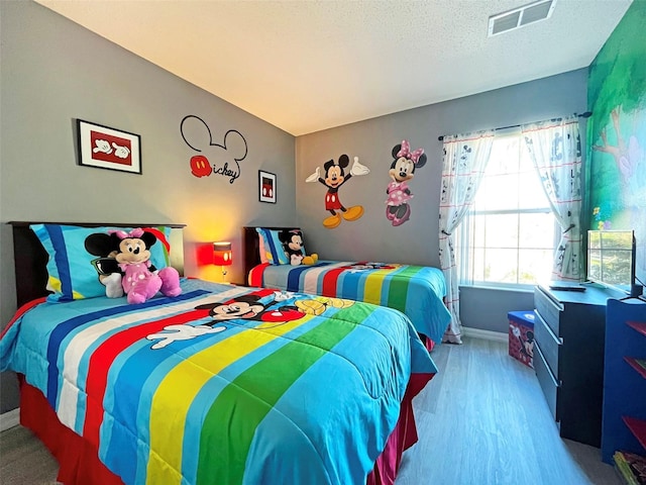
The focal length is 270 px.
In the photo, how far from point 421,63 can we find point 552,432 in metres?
2.83

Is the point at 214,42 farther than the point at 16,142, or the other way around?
the point at 214,42

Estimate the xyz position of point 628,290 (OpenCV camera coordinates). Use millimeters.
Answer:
(1777, 279, 1571)

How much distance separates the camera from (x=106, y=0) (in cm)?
171

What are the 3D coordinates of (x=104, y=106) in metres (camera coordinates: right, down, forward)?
(-1.65, -1.02, 2.04)

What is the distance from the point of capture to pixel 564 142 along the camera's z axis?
8.21ft

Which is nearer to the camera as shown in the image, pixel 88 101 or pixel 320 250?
pixel 88 101

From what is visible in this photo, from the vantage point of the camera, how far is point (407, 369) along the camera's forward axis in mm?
1290

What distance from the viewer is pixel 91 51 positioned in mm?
1968

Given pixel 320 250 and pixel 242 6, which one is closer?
pixel 242 6

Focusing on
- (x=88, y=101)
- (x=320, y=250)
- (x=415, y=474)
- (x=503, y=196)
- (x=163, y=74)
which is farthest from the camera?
(x=320, y=250)

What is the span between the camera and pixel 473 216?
3006 millimetres

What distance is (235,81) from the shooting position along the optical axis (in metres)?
2.60

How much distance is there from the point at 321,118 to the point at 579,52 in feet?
8.21

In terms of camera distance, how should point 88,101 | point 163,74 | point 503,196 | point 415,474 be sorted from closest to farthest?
point 415,474 < point 88,101 < point 163,74 < point 503,196

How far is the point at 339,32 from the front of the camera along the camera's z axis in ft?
6.47

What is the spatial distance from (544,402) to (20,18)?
4196 mm

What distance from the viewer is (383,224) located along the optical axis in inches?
138

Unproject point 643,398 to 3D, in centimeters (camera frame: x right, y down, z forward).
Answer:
(157, 77, 133)

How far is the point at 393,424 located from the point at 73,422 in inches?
48.7

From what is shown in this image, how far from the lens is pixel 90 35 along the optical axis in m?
1.96

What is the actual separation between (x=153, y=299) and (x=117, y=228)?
2.15 ft

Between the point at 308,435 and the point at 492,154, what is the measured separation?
128 inches
